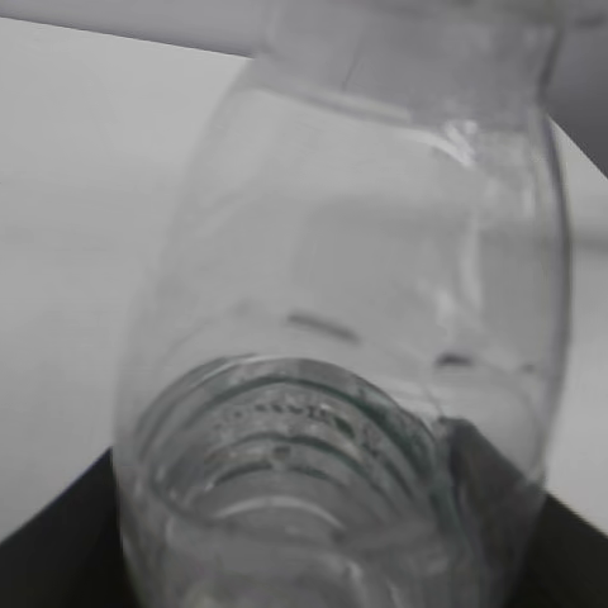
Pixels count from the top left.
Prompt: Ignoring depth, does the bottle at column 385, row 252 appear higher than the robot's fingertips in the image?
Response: yes

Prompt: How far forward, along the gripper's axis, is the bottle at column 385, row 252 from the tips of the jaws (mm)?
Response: 215 mm

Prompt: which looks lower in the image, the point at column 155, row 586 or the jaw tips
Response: the point at column 155, row 586

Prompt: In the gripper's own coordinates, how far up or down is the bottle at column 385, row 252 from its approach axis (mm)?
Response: 27 mm down

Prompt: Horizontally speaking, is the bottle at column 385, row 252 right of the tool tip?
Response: yes

